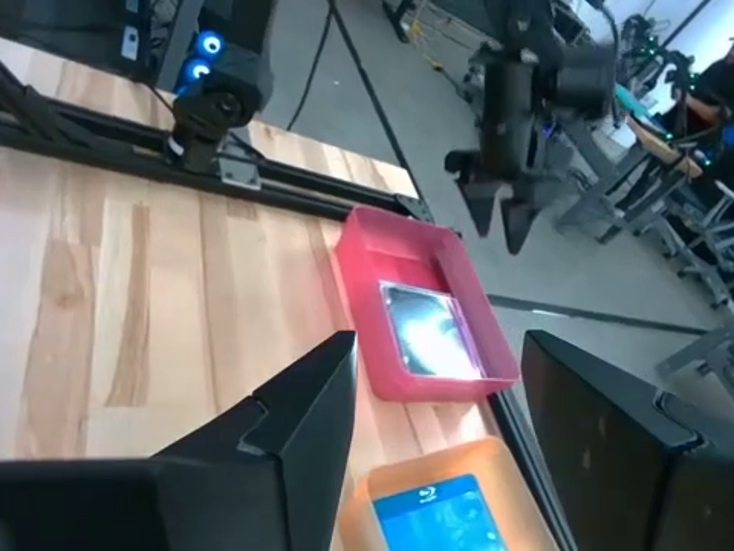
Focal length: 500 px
Prompt: Estimate how far the dark jewel case seen at column 422, row 328 lies from the pink tray seen at column 363, row 308 in the physical scene.
Response: 9 cm

Prompt: The dark jewel case seen at column 422, row 328 or point column 383, row 58, farther from camera?
Response: Point column 383, row 58

Prompt: Work out how far the pink tray seen at column 363, row 308 is from the camera's viewpoint.
Response: 59 cm

